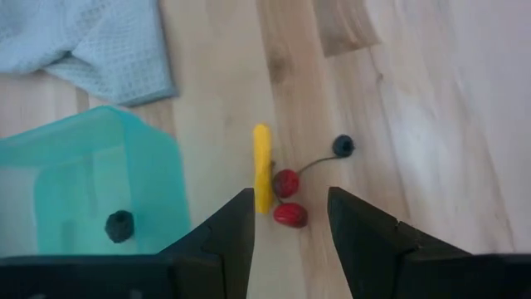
Operator: Should a stitched panorama frame go on the left or right edge to reveal more space on the dark berry @ <343, 147>'s side of the gripper?
Robot: Right.
Operator: A guess about which side of the dark berry @ <343, 147> the yellow banana @ <261, 178> is on turned out correct. Which side was guessed, right or left?
Robot: Left.
